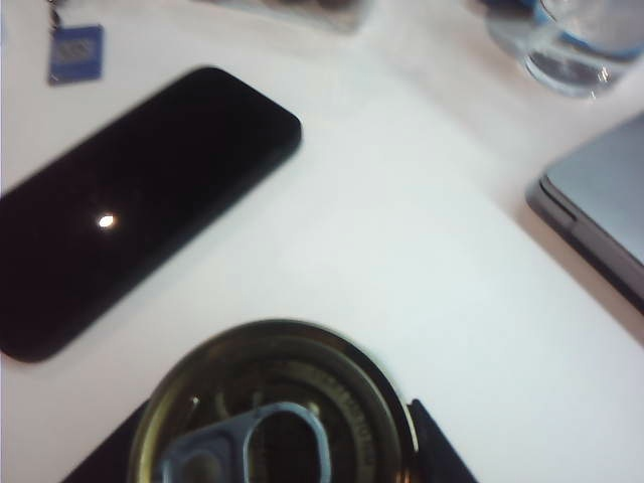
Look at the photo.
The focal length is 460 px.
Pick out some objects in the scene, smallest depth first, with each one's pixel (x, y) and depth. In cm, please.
- gray laptop: [593, 196]; 19.7 cm
- black smartphone: [85, 229]; 20.2 cm
- clear water bottle: [576, 47]; 24.3 cm
- blue keychain tag: [75, 52]; 27.8 cm

